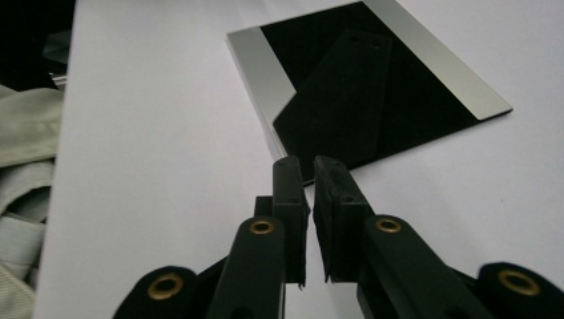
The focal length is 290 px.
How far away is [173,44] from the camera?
24.4cm

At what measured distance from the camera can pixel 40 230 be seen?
0.20m

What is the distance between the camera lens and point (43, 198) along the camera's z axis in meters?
0.22

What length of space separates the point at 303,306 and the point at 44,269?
138 millimetres

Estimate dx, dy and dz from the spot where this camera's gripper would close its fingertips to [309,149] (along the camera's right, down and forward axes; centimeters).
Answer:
(0.9, -1.5, 6.9)

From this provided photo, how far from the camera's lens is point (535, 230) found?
154 mm

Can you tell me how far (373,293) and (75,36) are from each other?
0.31 m

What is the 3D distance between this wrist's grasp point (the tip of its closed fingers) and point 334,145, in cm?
7.6

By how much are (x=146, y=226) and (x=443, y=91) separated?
0.22 meters

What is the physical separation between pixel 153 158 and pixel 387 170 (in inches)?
5.82

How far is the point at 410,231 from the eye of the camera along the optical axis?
68 mm

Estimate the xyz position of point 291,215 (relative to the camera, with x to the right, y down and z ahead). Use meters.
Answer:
(0.003, 0.015, 0.075)

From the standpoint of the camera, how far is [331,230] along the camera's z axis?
7.8 cm

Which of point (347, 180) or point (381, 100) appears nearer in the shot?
point (347, 180)

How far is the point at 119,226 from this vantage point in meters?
0.16

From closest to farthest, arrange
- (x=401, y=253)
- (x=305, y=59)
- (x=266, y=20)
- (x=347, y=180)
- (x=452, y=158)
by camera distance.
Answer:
(x=401, y=253), (x=347, y=180), (x=452, y=158), (x=305, y=59), (x=266, y=20)

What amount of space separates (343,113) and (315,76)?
4.0cm

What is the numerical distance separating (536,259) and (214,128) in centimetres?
19.7

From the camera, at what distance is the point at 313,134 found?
0.19m

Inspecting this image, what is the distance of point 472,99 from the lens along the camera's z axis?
202 mm

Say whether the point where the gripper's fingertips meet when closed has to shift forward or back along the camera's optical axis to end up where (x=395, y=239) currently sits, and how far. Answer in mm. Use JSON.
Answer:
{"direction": "back", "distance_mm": 47}

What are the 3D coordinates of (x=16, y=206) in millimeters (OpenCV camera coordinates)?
(-196, 34, 213)

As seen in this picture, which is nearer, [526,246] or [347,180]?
[347,180]

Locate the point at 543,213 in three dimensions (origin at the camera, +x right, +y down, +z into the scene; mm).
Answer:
(146, 29, 159)

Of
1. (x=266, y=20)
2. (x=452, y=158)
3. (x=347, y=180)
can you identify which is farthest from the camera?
(x=266, y=20)

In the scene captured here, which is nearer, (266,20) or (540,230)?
(540,230)

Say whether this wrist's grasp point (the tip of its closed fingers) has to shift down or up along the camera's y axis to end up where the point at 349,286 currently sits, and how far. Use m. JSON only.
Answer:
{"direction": "down", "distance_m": 0.055}
